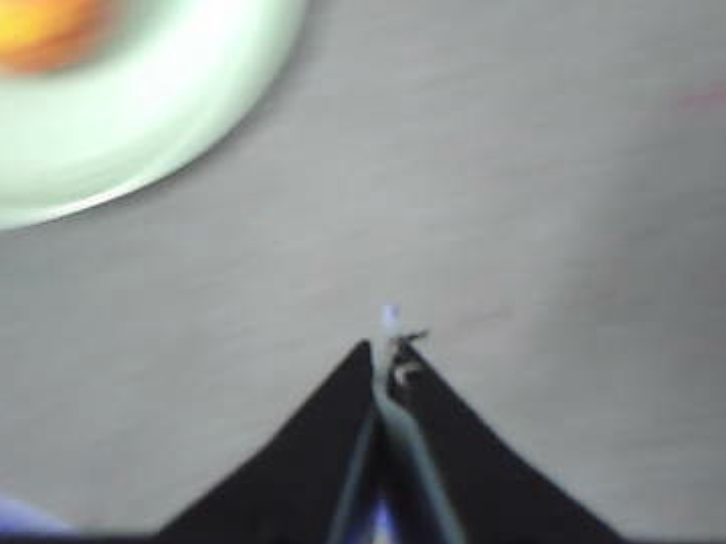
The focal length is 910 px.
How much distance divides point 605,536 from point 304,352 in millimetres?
271

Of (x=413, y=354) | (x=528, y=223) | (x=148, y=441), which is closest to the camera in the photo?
(x=413, y=354)

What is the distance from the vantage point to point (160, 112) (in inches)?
14.18

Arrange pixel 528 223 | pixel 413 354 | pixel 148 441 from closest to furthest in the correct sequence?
pixel 413 354 < pixel 148 441 < pixel 528 223

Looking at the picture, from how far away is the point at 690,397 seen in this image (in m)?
0.352

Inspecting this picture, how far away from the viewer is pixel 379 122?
367 mm

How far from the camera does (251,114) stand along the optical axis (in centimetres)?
36.5

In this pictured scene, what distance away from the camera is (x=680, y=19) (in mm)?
384

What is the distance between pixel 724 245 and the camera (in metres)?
0.365

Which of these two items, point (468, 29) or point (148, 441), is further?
point (468, 29)

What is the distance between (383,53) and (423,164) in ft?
0.168

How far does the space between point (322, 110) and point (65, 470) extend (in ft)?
0.542

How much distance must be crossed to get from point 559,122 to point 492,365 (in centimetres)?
10.4

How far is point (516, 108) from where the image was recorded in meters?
0.372

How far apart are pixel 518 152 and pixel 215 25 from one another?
0.135m

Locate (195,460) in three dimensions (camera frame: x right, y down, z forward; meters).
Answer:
(-0.060, 0.067, 0.339)

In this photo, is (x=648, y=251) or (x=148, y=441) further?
(x=648, y=251)

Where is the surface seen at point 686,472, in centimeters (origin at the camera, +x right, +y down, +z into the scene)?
(12.1, 7.4, 34.7)

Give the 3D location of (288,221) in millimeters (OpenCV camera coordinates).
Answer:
(-29, -20, 357)

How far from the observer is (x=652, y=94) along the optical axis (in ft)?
1.235

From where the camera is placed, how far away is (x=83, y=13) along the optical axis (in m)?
0.319

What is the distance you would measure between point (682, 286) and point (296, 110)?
169 millimetres

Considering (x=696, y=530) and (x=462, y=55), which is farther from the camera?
(x=462, y=55)
